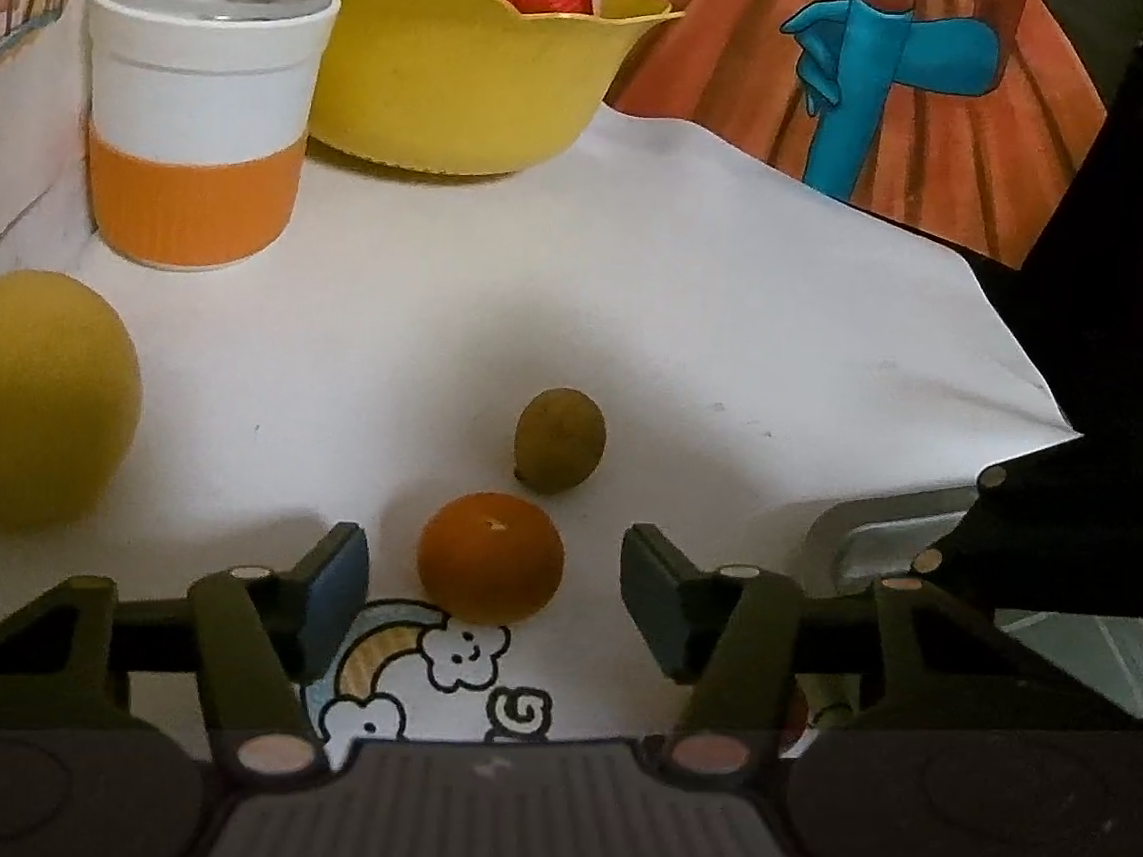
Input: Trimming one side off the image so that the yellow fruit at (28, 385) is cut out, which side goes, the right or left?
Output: left
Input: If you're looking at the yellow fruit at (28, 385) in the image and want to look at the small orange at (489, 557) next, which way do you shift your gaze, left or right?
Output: right
